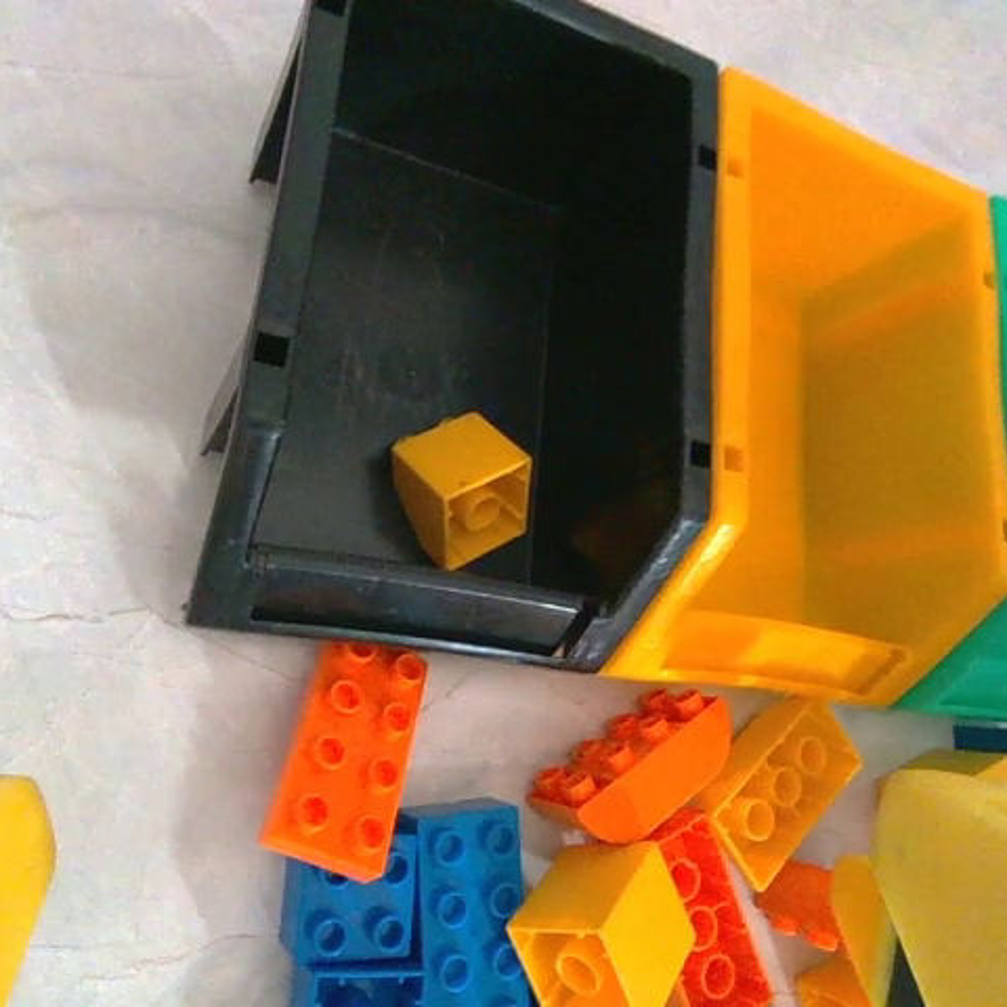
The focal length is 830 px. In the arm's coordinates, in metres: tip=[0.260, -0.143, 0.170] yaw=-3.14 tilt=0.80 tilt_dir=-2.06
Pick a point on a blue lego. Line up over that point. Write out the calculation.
Blue lego: pixel (336, 917)
Where the gripper would land: (217, 749)
Error right in the image ≈ 0.028 m
Error up in the image ≈ -0.041 m
Image right, in the arm's axes = (cos(yaw), sin(yaw)) = (cos(-3.14), sin(-3.14)) = (-1.000, -0.002)
Image up, in the arm's axes = (-sin(yaw), cos(yaw)) = (0.002, -1.000)
Move = error right × image right + error up × image up = 0.028 × (-1.000, -0.002) + (-0.041) × (0.002, -1.000) = (-0.028, 0.041) m
Target = tip + move = (0.260, -0.143) + (-0.028, 0.041) = (0.232, -0.102) m
Distance to move = √((-0.028)² + 0.041²) = 0.050 m
Lined up already (within 0.02 m)? 0.050 ≥ 0.02, so no
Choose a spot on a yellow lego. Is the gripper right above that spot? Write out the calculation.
Yellow lego: pixel (458, 473)
Where the gripper would land: (217, 749)
Error right in the image ≈ 0.058 m
Error up in the image ≈ 0.078 m
Image right, in the arm's axes = (cos(yaw), sin(yaw)) = (cos(-3.14), sin(-3.14)) = (-1.000, -0.002)
Image up, in the arm's axes = (-sin(yaw), cos(yaw)) = (0.002, -1.000)
Move = error right × image right + error up × image up = 0.058 × (-1.000, -0.002) + 0.078 × (0.002, -1.000) = (-0.058, -0.078) m
Target = tip + move = (0.260, -0.143) + (-0.058, -0.078) = (0.202, -0.221) m
Distance to move = √((-0.058)² + (-0.078)²) = 0.097 m
Lined up (within 0.02 m)? 0.097 ≥ 0.02, so no
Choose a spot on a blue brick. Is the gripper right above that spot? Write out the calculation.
Blue brick: pixel (473, 838)
Where the gripper would land: (217, 749)
Error right in the image ≈ 0.069 m
Error up in the image ≈ -0.025 m
Image right, in the arm's axes = (cos(yaw), sin(yaw)) = (cos(-3.14), sin(-3.14)) = (-1.000, -0.002)
Image up, in the arm's axes = (-sin(yaw), cos(yaw)) = (0.002, -1.000)
Move = error right × image right + error up × image up = 0.069 × (-1.000, -0.002) + (-0.025) × (0.002, -1.000) = (-0.069, 0.025) m
Target = tip + move = (0.260, -0.143) + (-0.069, 0.025) = (0.191, -0.118) m
Distance to move = √((-0.069)² + 0.025²) = 0.073 m
Lined up (within 0.02 m)? 0.073 ≥ 0.02, so no
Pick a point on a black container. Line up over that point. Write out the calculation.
Black container: pixel (491, 166)
Where the gripper would land: (217, 749)
Error right in the image ≈ 0.078 m
Error up in the image ≈ 0.194 m
Image right, in the arm's axes = (cos(yaw), sin(yaw)) = (cos(-3.14), sin(-3.14)) = (-1.000, -0.002)
Image up, in the arm's axes = (-sin(yaw), cos(yaw)) = (0.002, -1.000)
Move = error right × image right + error up × image up = 0.078 × (-1.000, -0.002) + 0.194 × (0.002, -1.000) = (-0.078, -0.194) m
Target = tip + move = (0.260, -0.143) + (-0.078, -0.194) = (0.182, -0.337) m
Distance to move = √((-0.078)² + (-0.194)²) = 0.209 m
Lined up already (within 0.02 m)? 0.209 ≥ 0.02, so no
